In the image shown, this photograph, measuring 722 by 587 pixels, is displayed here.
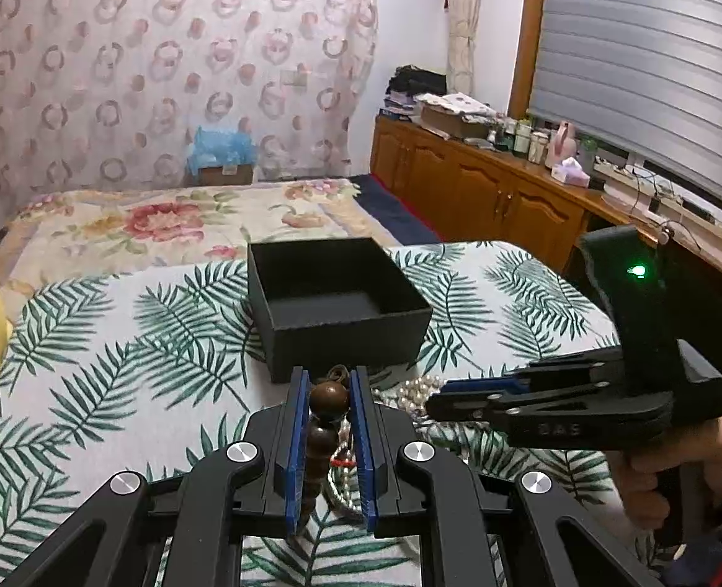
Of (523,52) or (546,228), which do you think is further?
(523,52)

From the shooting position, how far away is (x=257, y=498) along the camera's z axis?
0.223 ft

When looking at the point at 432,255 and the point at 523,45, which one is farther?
the point at 523,45

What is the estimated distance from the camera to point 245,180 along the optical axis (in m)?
1.889

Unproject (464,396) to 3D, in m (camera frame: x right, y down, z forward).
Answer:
(0.062, 0.062, 0.218)

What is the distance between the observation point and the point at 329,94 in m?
2.048

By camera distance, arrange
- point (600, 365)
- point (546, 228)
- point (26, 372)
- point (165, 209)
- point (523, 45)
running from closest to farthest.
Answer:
point (600, 365), point (26, 372), point (165, 209), point (546, 228), point (523, 45)

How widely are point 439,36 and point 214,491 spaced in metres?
2.745

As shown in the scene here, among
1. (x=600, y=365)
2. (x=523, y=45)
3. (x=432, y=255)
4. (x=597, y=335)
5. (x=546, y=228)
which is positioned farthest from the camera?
(x=523, y=45)

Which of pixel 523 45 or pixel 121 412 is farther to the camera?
pixel 523 45

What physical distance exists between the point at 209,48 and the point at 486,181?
159.1 cm

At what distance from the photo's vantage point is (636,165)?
138.4 cm

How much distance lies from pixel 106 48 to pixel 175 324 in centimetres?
196.7

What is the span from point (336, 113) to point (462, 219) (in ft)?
3.341

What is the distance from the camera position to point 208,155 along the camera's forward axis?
1.873 meters

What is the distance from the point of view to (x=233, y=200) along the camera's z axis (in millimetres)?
1294

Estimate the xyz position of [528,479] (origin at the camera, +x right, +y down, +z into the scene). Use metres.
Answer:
(0.035, 0.039, 0.067)

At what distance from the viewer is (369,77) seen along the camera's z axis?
6.989ft

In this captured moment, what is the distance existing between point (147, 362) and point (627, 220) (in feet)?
4.792

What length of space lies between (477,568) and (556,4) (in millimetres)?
2368

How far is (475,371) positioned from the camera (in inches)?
12.98

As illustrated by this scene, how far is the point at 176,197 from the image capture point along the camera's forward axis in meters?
1.242

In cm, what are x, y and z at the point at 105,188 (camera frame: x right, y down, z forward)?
(-140.8, -57.9, 171.8)
